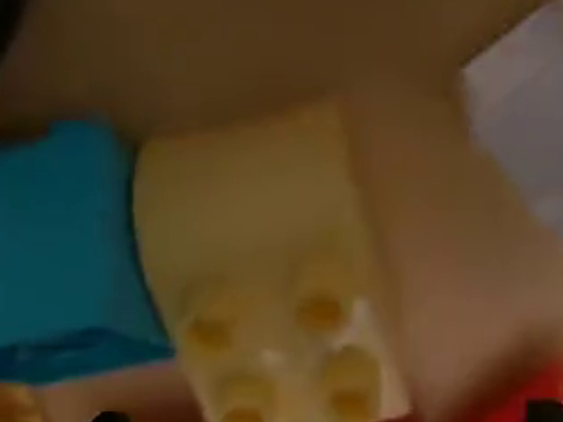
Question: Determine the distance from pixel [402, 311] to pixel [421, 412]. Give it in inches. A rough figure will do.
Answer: That's roughly 1 inch.

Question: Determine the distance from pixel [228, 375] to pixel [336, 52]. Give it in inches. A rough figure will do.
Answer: That's roughly 2 inches.

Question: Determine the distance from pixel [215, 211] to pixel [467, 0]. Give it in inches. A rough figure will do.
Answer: That's roughly 2 inches.

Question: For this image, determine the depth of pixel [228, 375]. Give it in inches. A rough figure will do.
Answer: Looks like 4 inches.

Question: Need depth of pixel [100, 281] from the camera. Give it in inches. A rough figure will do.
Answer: Somewhere near 4 inches.

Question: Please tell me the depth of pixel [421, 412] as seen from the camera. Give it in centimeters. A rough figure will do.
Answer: Maybe 13 centimeters.

